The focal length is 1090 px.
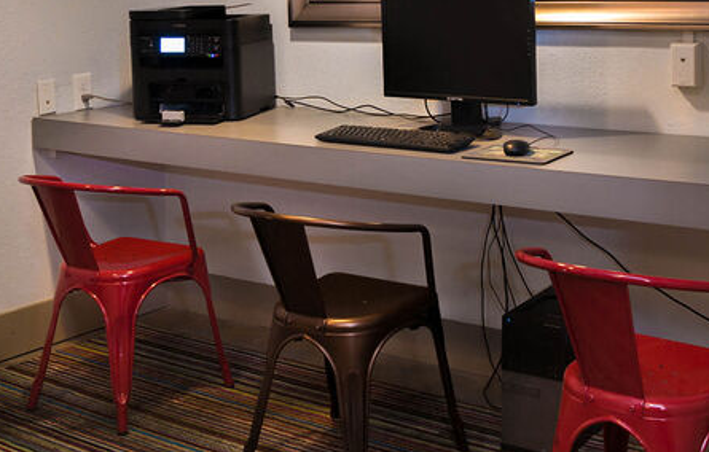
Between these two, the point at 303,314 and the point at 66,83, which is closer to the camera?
the point at 303,314

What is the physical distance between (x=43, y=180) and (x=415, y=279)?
118 centimetres

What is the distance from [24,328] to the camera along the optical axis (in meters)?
3.68

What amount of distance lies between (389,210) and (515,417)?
948 millimetres

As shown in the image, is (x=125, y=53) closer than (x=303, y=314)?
No

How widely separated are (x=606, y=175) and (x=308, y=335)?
779 mm

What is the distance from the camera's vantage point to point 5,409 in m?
3.24

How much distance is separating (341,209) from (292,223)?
3.94 ft

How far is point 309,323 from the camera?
254cm

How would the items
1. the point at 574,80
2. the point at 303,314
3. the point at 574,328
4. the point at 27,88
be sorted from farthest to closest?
the point at 27,88, the point at 574,80, the point at 303,314, the point at 574,328

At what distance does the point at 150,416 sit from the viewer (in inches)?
124

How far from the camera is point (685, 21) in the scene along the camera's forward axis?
2784mm

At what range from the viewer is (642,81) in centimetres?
292

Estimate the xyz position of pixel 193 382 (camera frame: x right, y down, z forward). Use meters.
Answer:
(-0.50, 0.49, 3.39)

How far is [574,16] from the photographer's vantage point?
9.79ft

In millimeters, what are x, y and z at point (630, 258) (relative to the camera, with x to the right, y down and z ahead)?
(771, 91, 3030)

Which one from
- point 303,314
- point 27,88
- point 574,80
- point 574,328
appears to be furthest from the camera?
point 27,88

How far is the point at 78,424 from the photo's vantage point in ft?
10.2

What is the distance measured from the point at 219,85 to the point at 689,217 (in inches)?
64.3

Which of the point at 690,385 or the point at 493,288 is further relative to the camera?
the point at 493,288

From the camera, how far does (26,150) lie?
3.61 m

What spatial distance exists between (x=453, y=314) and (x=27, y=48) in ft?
5.34

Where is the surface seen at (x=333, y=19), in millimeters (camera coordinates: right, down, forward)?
(-66, -660, 3477)
